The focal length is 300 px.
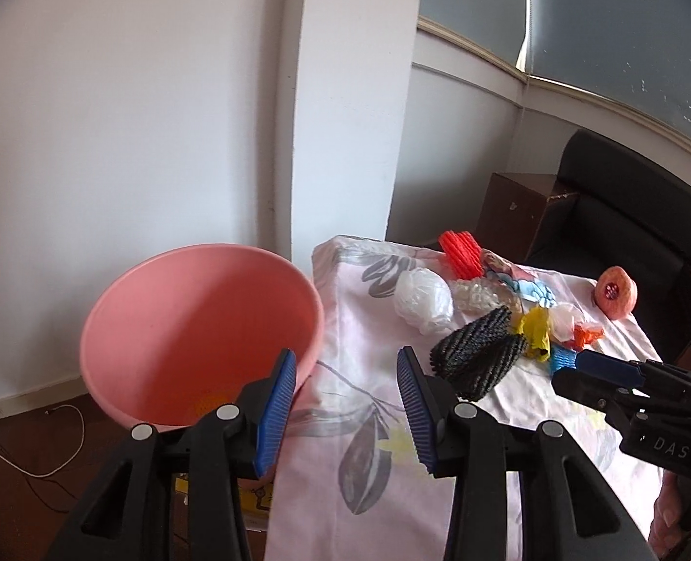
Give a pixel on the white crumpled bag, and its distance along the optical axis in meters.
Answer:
(423, 300), 0.266 meters

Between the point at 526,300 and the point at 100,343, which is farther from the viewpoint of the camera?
the point at 526,300

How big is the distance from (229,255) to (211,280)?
40mm

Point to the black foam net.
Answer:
[481, 359]

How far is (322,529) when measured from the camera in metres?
0.132

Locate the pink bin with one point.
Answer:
(200, 335)

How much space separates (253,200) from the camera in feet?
2.137

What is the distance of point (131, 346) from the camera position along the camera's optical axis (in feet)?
0.840

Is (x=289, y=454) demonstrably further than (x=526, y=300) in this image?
No

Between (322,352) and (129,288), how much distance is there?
213mm

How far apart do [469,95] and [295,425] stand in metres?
1.256

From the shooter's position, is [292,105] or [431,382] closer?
[431,382]

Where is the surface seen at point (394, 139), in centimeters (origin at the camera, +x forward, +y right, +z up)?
(63.4, 11.2, 32.5)

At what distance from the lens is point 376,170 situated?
65.9 cm

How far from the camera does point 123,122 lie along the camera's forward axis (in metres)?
0.389

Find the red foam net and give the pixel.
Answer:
(459, 254)

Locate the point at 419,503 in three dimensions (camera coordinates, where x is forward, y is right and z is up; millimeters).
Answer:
(152, 48, -146)

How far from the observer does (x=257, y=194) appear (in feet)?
2.128

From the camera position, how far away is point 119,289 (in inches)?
9.51

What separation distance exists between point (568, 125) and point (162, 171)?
1567 millimetres

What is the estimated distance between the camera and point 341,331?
267mm
